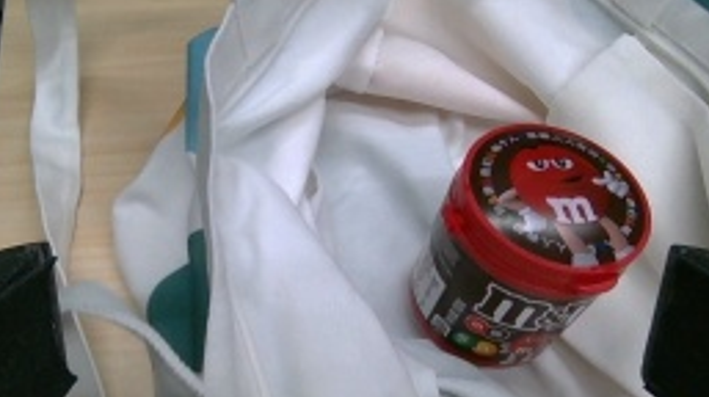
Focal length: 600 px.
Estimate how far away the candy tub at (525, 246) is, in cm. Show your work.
Actual size ≈ 5.9 cm
Opposite edges: (441, 207), (607, 290)
Size in pixels = √((607 − 441)² + (290 − 207)²) = 186 px
Depth = focal length × actual size ÷ size in pixels = 600 × 5.9 ÷ 186 = 19.0 cm
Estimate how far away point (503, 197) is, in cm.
19.4
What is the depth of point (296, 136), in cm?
24.9
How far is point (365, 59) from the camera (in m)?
0.29
